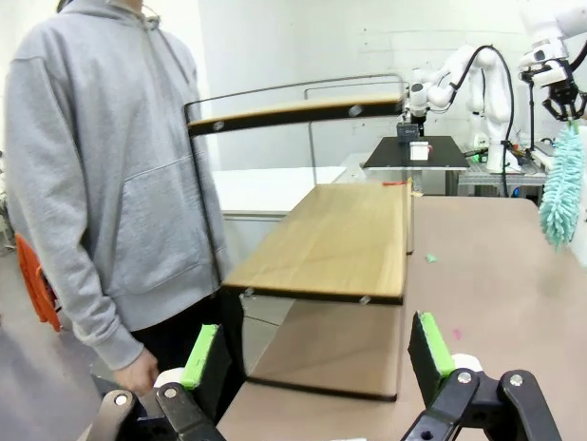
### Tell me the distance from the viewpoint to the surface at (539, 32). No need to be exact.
54 centimeters

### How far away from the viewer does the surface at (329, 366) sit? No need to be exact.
45 centimeters

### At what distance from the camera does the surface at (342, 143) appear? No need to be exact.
365 centimeters

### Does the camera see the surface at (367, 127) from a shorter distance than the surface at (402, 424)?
no

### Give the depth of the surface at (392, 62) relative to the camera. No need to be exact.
320 centimeters

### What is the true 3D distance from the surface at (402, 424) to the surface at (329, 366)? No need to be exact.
14 centimeters

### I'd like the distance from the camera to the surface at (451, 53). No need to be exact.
297 centimeters

